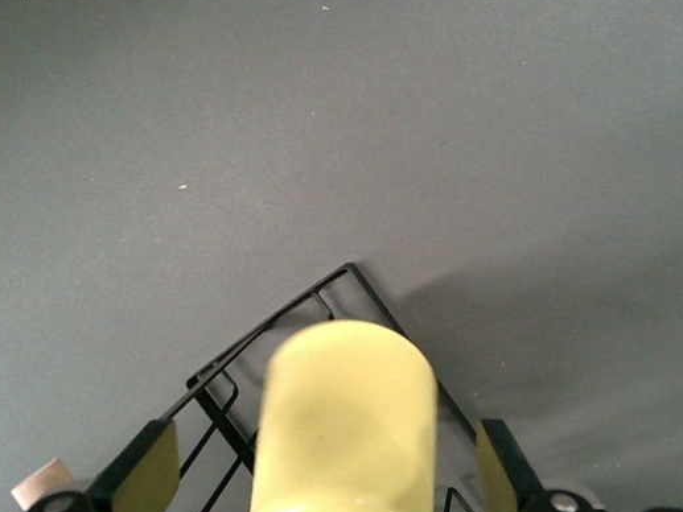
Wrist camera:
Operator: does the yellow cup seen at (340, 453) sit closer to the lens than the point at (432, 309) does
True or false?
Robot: True
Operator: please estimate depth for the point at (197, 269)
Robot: 317 mm
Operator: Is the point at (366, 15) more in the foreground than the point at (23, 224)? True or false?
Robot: True
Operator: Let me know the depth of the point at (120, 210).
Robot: 321 mm
